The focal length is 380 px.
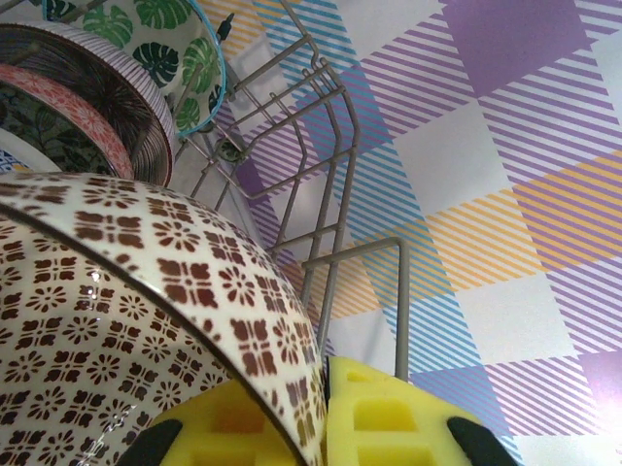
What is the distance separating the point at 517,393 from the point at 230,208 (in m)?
0.37

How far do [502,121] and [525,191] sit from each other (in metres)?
0.07

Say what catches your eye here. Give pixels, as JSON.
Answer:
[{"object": "red band", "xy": [79, 108]}]

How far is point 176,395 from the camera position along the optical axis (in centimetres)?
13.0

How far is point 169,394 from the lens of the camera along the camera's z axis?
0.430 feet

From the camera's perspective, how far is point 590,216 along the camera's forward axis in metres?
0.33

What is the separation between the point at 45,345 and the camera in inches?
4.73

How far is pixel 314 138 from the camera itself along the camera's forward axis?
0.44m

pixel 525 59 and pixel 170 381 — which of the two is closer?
pixel 170 381

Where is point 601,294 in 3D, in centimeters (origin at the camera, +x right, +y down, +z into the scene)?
(26.6, 5.4, 34.1)

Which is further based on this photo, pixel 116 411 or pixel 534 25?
pixel 534 25

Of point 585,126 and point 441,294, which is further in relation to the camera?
point 441,294

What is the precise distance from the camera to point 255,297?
6.2 centimetres

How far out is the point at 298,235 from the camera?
1.590 feet

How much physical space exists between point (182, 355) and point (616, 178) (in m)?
0.36

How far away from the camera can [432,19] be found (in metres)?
0.35

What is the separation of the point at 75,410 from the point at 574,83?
0.40 meters

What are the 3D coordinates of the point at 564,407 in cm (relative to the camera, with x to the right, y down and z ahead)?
(26.0, 17.5, 38.2)
